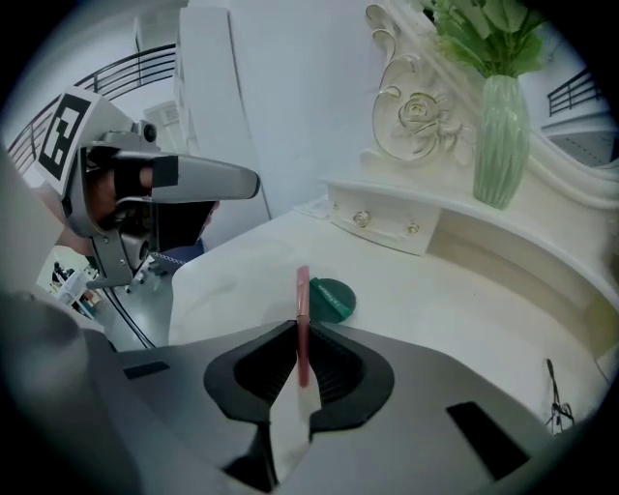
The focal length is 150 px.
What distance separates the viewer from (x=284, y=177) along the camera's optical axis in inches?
22.47

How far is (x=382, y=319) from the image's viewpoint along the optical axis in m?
0.12

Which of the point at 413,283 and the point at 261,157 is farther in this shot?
the point at 261,157

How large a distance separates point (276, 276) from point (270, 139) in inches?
23.69

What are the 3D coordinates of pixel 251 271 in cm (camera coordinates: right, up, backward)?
(-8.0, -3.1, -20.2)

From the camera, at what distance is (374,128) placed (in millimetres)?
208

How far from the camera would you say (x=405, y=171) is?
21.0cm

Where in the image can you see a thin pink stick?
[303, 304]

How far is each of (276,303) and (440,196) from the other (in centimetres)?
20.4

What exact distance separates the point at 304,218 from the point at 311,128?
29.4 cm

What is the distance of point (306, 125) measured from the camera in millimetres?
364

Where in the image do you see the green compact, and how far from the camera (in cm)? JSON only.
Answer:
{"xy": [330, 298], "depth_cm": 13.1}

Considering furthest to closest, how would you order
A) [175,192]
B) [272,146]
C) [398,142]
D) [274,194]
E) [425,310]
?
[274,194] > [272,146] > [398,142] > [425,310] > [175,192]

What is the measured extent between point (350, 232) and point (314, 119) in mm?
357

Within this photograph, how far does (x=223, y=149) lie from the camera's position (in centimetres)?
55.4

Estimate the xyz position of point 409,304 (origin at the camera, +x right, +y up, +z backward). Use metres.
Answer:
(0.103, -0.055, -0.125)

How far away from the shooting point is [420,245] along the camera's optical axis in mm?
162

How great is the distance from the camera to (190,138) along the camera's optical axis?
76.6 cm

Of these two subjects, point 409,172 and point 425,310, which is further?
point 409,172
